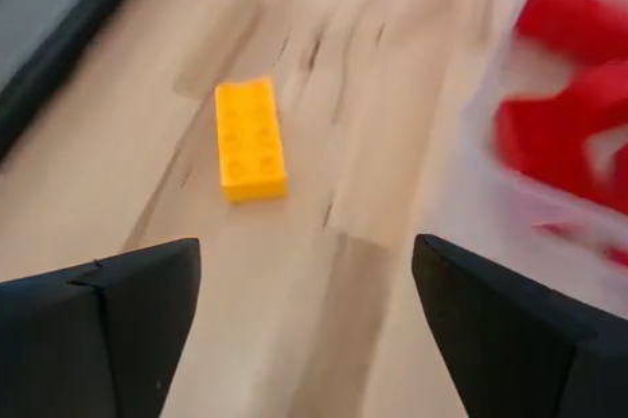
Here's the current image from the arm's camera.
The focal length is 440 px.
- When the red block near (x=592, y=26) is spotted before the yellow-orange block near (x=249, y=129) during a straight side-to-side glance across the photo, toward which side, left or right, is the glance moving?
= left
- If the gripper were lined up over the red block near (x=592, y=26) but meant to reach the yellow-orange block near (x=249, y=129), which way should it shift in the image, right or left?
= left
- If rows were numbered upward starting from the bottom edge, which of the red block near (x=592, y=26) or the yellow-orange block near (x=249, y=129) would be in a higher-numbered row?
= the red block
